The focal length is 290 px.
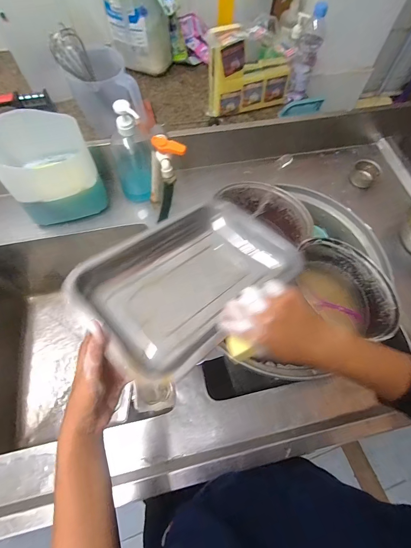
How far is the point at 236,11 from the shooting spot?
91.9cm

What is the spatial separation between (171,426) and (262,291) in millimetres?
366

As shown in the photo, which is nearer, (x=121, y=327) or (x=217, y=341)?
(x=217, y=341)

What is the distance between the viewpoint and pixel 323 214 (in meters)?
0.730

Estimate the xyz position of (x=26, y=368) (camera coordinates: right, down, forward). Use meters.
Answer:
(-0.521, 0.276, 0.837)

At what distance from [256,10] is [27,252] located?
1.033 metres

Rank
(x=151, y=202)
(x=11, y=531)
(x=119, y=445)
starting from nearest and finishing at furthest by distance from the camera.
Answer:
1. (x=11, y=531)
2. (x=119, y=445)
3. (x=151, y=202)

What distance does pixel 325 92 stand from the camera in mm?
1048

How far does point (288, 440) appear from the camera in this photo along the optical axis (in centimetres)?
52.8

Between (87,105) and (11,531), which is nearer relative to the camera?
(11,531)

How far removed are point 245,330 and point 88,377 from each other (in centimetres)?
17.5

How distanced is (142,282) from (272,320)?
214 mm

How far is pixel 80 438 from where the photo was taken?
12.16 inches

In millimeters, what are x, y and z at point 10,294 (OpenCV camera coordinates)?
(-587, 63, 864)

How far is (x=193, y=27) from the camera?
3.256 feet

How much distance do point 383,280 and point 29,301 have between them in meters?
0.990

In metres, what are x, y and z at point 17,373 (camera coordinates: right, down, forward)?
(-0.550, 0.290, 0.840)

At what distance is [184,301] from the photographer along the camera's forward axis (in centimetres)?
42.9

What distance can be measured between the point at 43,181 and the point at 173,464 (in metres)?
0.610

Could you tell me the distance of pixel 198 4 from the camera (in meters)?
0.970

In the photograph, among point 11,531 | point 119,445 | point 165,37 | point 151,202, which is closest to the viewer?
point 11,531

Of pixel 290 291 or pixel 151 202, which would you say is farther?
pixel 151 202

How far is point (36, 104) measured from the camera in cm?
84.1
